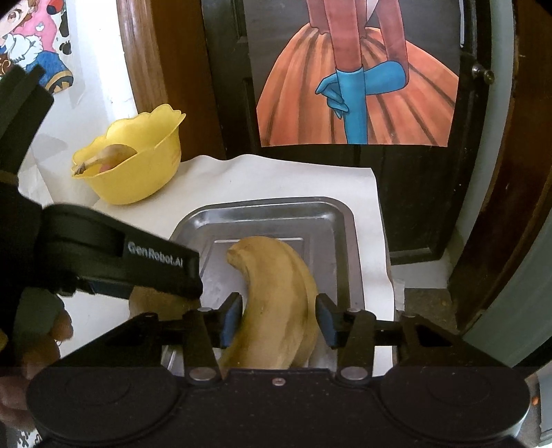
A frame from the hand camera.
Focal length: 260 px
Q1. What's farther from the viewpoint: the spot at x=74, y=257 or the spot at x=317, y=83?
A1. The spot at x=317, y=83.

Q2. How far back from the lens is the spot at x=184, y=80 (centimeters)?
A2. Approx. 45.4 centimetres.

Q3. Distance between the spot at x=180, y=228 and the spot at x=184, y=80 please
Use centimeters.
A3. Approx. 36.6 centimetres.

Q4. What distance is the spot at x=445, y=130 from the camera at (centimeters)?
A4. Approx. 64.1 centimetres.

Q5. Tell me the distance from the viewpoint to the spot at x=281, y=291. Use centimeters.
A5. Approx. 13.1 centimetres.

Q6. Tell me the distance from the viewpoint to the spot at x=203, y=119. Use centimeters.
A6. Approx. 56.1 centimetres.

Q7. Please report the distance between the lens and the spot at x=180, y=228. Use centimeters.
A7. Approx. 30.6 centimetres.

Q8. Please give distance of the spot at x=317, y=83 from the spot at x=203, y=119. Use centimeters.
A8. Approx. 30.8 centimetres.

